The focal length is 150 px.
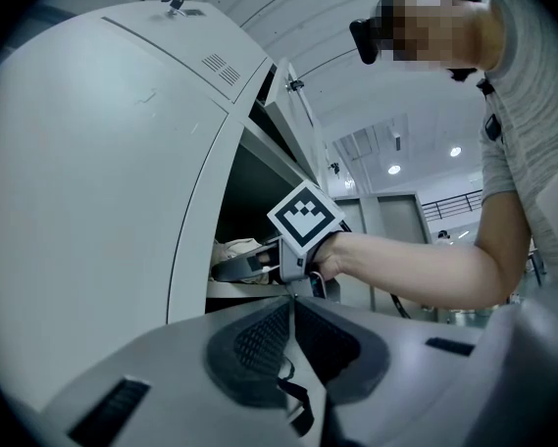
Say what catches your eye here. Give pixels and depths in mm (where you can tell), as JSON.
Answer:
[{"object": "cream cloth bag", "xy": [233, 250], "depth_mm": 202}, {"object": "black strap", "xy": [292, 392]}]

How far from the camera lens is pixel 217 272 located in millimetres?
190

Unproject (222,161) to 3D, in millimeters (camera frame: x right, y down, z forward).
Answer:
(-57, -61, 137)

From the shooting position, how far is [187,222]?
100 millimetres

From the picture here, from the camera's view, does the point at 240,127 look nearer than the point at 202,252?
No

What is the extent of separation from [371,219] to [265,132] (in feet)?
0.889

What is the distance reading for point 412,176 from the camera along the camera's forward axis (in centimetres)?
387.8

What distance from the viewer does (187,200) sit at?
104 mm

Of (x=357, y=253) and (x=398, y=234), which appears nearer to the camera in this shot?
(x=357, y=253)

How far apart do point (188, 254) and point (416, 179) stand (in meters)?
6.508

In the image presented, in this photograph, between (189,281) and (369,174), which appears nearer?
(189,281)

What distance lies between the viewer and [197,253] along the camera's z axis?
0.100 metres

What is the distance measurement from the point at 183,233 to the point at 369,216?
0.326 metres

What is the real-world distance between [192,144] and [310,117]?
16.54 inches

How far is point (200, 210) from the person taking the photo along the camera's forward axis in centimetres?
11.0

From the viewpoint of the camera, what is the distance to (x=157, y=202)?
88mm

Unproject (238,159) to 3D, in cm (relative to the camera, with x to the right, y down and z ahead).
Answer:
(-6.6, -10.5, 22.8)

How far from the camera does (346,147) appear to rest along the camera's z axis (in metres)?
3.518
